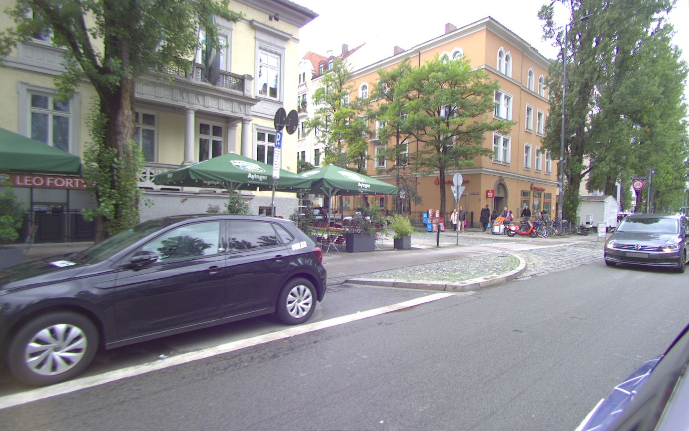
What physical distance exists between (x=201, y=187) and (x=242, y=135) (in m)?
2.70

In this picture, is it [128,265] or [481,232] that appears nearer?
[128,265]

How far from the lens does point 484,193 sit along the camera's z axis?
1182 inches

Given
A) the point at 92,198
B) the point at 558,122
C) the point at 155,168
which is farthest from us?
the point at 558,122

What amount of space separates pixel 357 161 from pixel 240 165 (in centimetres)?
2578

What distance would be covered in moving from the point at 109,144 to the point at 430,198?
97.1 feet

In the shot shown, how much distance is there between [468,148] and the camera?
2539 cm

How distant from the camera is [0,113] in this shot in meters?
11.2

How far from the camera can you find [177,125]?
14.6m

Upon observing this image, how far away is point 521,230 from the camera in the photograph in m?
21.9

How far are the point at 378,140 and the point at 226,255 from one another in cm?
3024

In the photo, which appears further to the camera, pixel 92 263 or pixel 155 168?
pixel 155 168

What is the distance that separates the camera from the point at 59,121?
12295mm

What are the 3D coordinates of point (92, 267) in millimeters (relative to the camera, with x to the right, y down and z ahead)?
(-2290, 497, 3295)

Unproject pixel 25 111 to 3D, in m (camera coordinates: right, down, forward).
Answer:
(-10.25, -3.14, 11.62)

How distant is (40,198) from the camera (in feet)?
38.8

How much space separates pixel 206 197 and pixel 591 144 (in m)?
25.9

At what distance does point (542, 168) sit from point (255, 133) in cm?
3304

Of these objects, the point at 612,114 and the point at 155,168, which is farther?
the point at 612,114

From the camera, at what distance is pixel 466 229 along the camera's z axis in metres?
27.2

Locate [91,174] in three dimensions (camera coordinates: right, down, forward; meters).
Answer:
(-5.25, -0.74, 7.53)

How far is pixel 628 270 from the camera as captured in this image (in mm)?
9589

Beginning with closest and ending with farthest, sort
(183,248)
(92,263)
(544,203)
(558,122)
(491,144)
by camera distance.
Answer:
(92,263), (183,248), (558,122), (491,144), (544,203)
